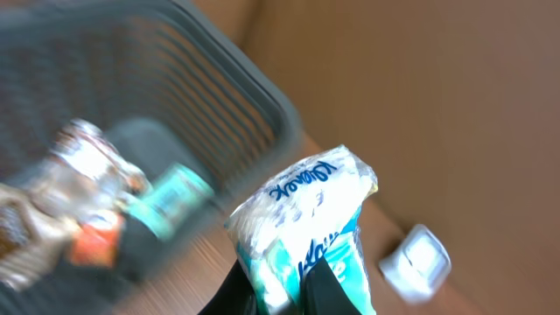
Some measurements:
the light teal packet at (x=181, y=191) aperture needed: 75 mm
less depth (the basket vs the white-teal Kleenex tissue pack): The white-teal Kleenex tissue pack
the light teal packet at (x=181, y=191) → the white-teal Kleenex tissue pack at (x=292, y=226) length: 456 mm
